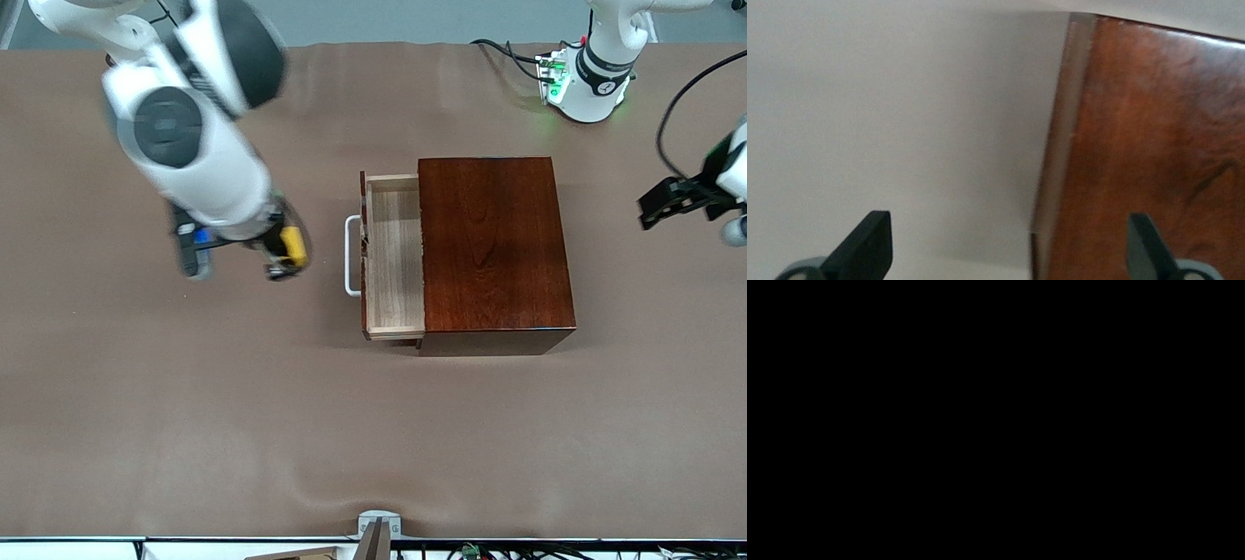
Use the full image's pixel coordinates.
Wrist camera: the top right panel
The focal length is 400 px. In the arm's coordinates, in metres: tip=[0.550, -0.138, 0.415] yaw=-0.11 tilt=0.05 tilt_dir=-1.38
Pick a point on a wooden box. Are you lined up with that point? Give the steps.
Wooden box: at (1185, 182)
Going straight down, the gripper lands at: (1022, 84)
Error right in the image ≈ 0.158 m
Error up in the image ≈ -0.070 m
Image right, in the arm's axes = (cos(yaw), sin(yaw)) = (cos(-0.11), sin(-0.11)) = (0.994, -0.110)
Image up, in the arm's axes = (-sin(yaw), cos(yaw)) = (0.110, 0.994)
Move = error right * image right + error up * image up = 0.158 * (0.994, -0.110) + (-0.070) * (0.110, 0.994) = (0.149, -0.087) m
Goal = tip + move = (0.550, -0.138) + (0.149, -0.087) = (0.699, -0.225) m
Length of the move = sqrt(0.149^2 + (-0.087)^2) = 0.173 m
Lined up (within 0.02 m)? 0.173 >= 0.02, so no
